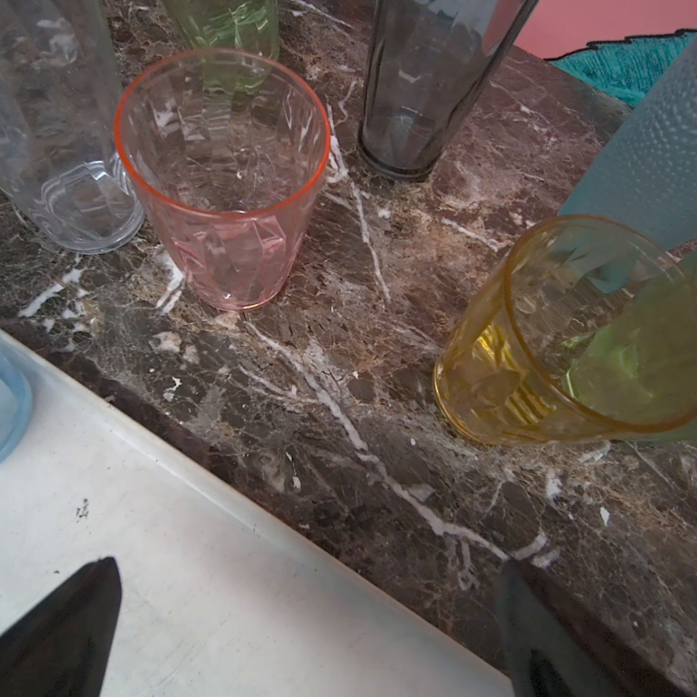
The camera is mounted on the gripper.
- tool-frame planar gripper move to the smoky dark translucent tumbler at 439,42: Right by 2.8 in, up by 5.2 in
- TCP to the smoky dark translucent tumbler at 439,42 along tool axis: 7.1 in
